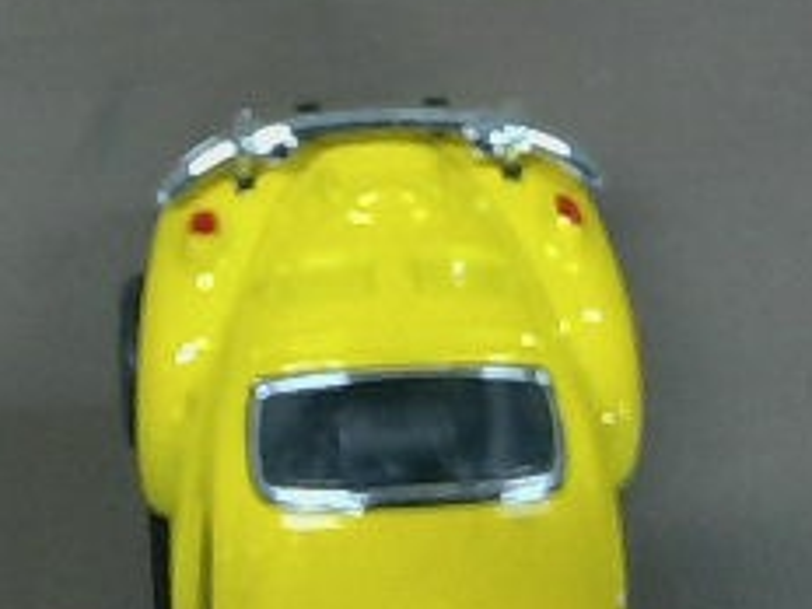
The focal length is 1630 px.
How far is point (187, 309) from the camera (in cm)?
14.8
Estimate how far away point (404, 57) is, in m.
0.168
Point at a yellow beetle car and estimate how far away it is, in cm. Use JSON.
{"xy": [390, 365], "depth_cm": 13.9}
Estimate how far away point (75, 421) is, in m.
0.176
